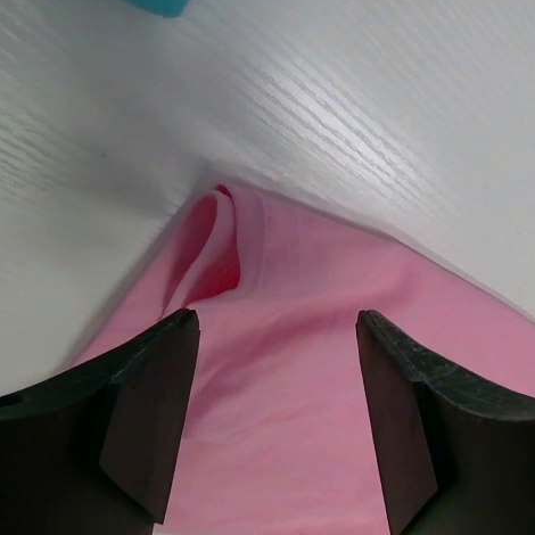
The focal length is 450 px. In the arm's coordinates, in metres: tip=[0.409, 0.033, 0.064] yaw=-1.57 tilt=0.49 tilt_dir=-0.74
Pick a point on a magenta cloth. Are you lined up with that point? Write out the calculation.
Magenta cloth: at (279, 278)
Spot straight below the gripper: (254, 276)
Error right in the image ≈ 0.013 m
Error up in the image ≈ -0.009 m
Image right, in the arm's axes = (cos(yaw), sin(yaw)) = (cos(-1.57), sin(-1.57)) = (0.001, -1.000)
Image up, in the arm's axes = (-sin(yaw), cos(yaw)) = (1.000, 0.001)
Move = error right * image right + error up * image up = 0.013 * (0.001, -1.000) + (-0.009) * (1.000, 0.001) = (-0.009, -0.013) m
New position = tip + move = (0.409, 0.033) + (-0.009, -0.013) = (0.400, 0.020) m
Length of the move = sqrt((-0.009)^2 + (-0.013)^2) = 0.016 m
Lined up (within 0.02 m)? 0.016 < 0.02, so yes
